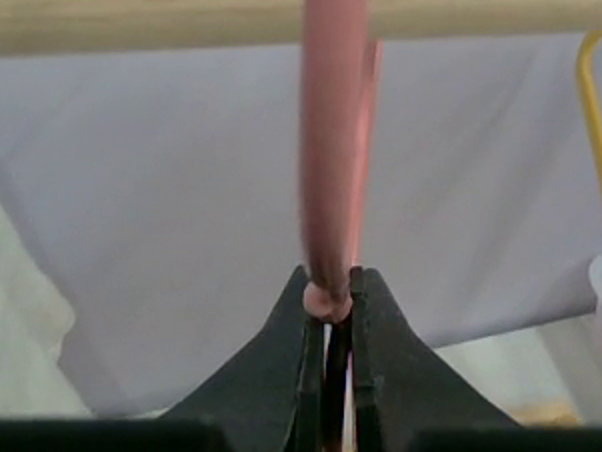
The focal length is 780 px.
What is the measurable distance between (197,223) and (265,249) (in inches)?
2.53

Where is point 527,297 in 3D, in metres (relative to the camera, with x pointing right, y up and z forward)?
(0.221, -0.069, 0.754)

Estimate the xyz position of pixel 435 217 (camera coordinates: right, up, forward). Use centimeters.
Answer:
(10.4, 0.7, 59.8)

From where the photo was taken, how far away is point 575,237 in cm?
69.1

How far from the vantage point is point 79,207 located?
1.558ft

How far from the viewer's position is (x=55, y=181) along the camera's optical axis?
0.45 metres

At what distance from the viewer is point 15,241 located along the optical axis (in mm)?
422

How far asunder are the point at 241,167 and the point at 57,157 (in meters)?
0.11

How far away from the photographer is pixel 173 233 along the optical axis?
519 mm

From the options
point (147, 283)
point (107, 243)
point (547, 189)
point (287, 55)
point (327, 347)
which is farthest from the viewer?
point (547, 189)

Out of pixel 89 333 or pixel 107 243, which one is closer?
pixel 107 243

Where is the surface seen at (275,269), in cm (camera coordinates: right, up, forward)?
(-1.8, -3.1, 58.4)

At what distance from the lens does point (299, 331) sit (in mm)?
108

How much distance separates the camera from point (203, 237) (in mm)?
532

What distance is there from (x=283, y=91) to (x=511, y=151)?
20.1 centimetres

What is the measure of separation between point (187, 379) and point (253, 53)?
0.34 meters

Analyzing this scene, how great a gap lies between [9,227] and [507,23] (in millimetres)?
339

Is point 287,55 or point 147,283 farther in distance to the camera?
point 147,283

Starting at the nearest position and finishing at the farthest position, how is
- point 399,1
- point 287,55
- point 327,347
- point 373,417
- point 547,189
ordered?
point 373,417 < point 327,347 < point 399,1 < point 287,55 < point 547,189

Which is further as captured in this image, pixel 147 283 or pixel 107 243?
pixel 147 283

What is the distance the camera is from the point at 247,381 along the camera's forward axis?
0.299 ft

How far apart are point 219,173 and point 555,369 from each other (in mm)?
443

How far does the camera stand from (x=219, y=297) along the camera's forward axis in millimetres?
593
